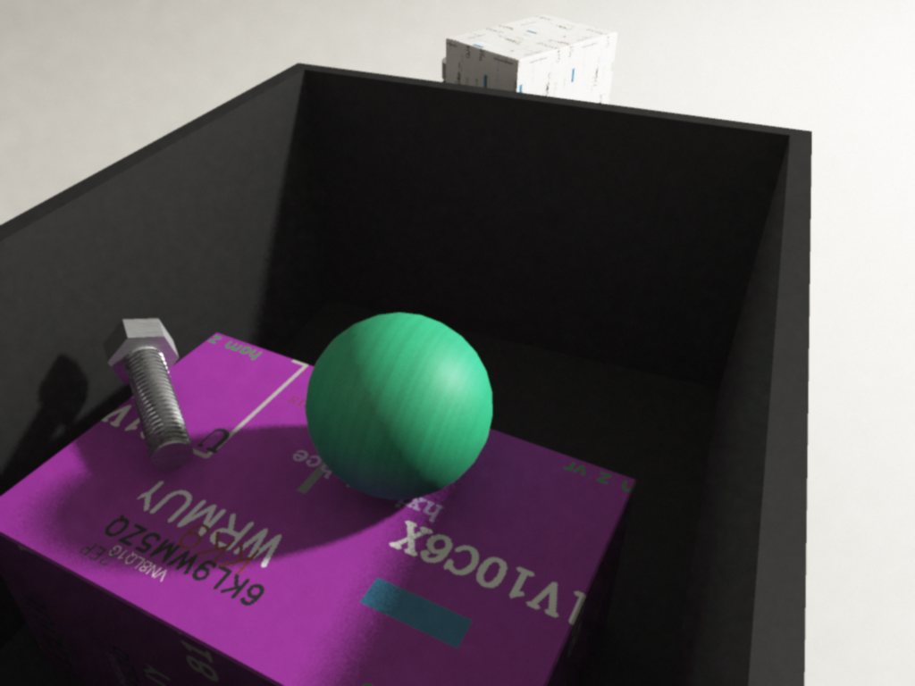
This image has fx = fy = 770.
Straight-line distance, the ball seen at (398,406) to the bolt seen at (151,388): 12.1 cm.
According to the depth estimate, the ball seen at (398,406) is 24.4 cm from the camera.
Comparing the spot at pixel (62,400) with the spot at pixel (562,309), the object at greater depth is the spot at pixel (562,309).
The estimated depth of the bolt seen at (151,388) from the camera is 30.7 cm.
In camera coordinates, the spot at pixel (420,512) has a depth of 28.0 cm.
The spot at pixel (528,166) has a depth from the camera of 44.9 cm.
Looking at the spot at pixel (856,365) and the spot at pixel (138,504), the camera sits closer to the spot at pixel (138,504).
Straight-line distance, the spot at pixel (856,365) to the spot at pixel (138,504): 45.0 cm.
